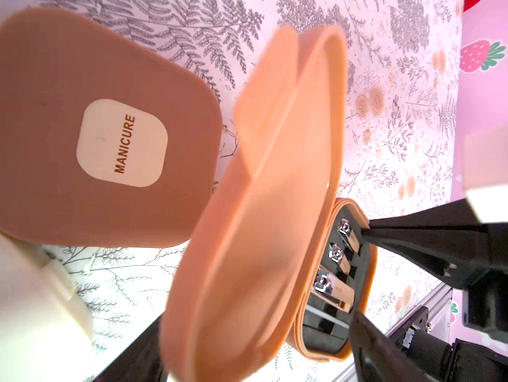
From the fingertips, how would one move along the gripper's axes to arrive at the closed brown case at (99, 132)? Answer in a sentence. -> The hand-frame displacement from the fingertips to the closed brown case at (99, 132) is 0.086 m left, 0.066 m up and 0.050 m forward.
